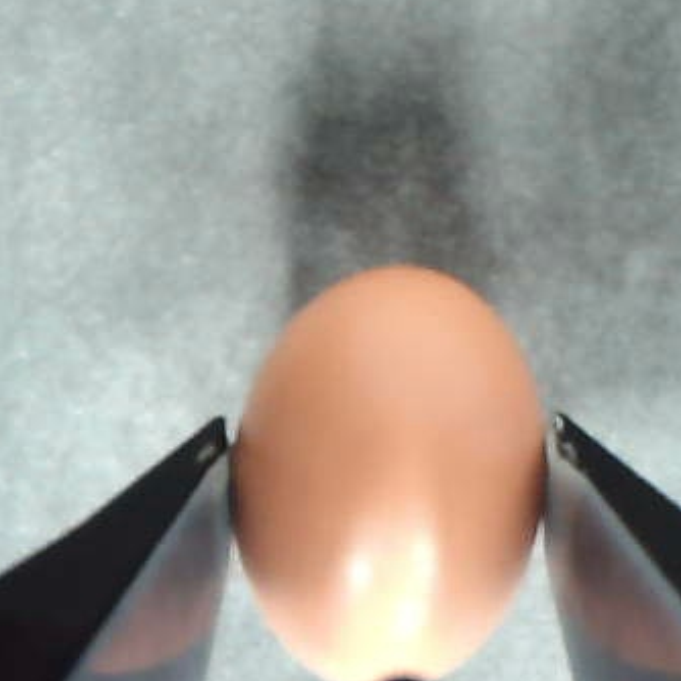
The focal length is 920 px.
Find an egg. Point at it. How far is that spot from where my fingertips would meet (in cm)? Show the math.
Where the fingertips would meet: pixel (388, 441), depth ≈ 13.4 cm
Egg: pixel (388, 455), depth ≈ 10.6 cm
Ahead = object depth − fingertip depth = 10.6 − 13.4 = -2.8 cm
Right of the fingertips ≈ 0.0 cm
Down from the fingertips ≈ -0.4 cm
Distance = √(ahead² + right² + down²) = √((-2.8)² + 0.0² + (-0.4)²) = 2.8 cm
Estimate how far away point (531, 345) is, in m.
0.146
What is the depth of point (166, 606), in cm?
9.7
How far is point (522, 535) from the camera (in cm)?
11.5
